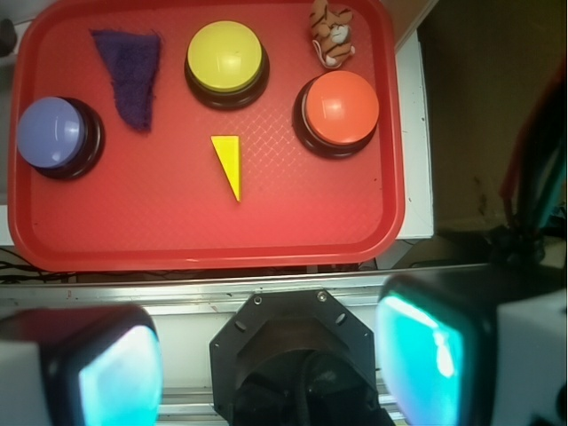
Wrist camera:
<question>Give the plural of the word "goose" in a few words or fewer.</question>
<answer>Geese</answer>
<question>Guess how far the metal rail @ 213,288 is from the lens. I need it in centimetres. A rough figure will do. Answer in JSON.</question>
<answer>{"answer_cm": 28}</answer>
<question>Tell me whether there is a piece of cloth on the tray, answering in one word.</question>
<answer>Yes</answer>
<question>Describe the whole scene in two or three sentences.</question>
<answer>A red tray with rounded corners holds three round buttons with dark bases, a yellow triangular piece, a dark purple piece of cloth and a small striped toy animal. Below the tray are metal rails and a dark mount, with the gripper's two blurry fingers glowing blue-green at the bottom corners. Dark cables can be seen on the right.</answer>
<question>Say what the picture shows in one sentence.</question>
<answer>The picture shows a robot gripper's view of a red tray holding colourful round buttons and a few small objects.</answer>
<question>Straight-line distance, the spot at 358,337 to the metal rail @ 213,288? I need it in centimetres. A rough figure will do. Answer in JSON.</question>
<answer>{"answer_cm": 14}</answer>
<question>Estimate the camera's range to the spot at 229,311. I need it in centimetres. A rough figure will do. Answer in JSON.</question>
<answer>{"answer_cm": 29}</answer>
